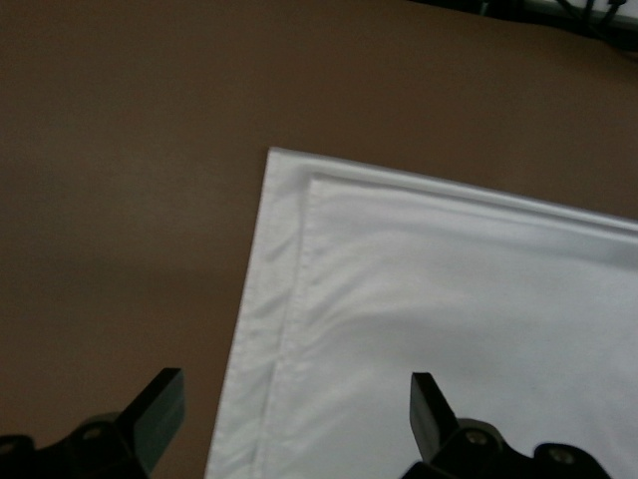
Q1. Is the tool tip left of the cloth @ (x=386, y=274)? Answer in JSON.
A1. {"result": true}

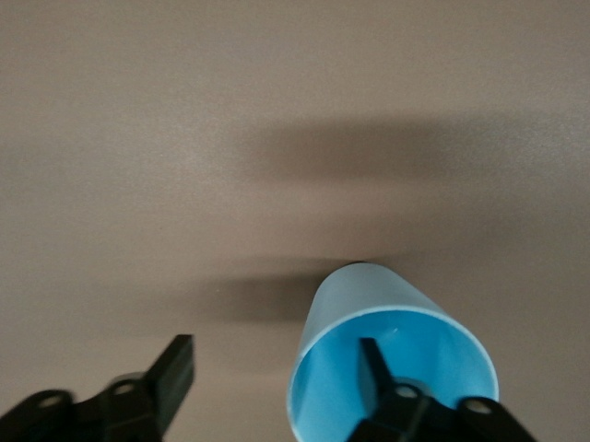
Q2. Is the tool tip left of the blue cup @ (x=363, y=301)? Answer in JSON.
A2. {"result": true}

